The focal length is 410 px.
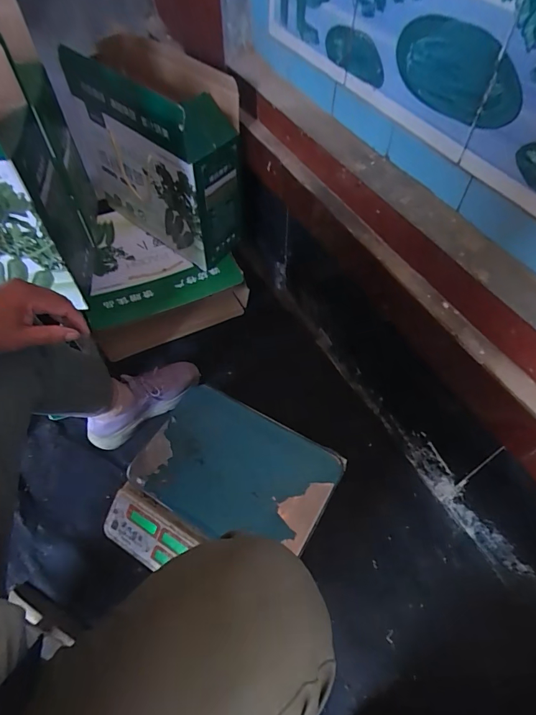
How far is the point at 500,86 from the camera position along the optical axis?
417mm

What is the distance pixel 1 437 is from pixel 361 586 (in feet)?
1.98

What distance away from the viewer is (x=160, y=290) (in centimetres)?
88.3

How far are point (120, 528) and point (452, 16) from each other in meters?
0.83

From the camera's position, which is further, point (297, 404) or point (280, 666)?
point (297, 404)

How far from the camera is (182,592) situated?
296 millimetres

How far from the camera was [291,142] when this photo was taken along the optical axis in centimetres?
68.0

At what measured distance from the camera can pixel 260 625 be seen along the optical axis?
0.868ft

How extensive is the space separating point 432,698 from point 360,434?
42.0cm

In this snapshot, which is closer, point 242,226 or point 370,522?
point 370,522

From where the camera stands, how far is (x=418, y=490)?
769 mm

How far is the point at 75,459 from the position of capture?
0.79 m

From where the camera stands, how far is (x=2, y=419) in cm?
42.6

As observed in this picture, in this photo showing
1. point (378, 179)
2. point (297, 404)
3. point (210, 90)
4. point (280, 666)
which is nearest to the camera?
point (280, 666)

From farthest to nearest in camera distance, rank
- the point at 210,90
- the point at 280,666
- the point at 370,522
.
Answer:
the point at 370,522 > the point at 210,90 > the point at 280,666

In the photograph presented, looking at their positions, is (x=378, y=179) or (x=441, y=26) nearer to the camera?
(x=441, y=26)

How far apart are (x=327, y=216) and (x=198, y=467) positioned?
481 millimetres

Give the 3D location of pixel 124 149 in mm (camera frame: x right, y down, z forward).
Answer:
(-264, -383, 754)

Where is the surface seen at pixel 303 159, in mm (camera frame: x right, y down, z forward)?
(58, -322, 666)

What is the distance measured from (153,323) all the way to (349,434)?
520 mm

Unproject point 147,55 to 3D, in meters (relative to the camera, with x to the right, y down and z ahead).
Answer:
(-0.198, -0.495, 0.672)

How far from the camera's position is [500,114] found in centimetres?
42.8

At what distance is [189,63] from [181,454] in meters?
0.65
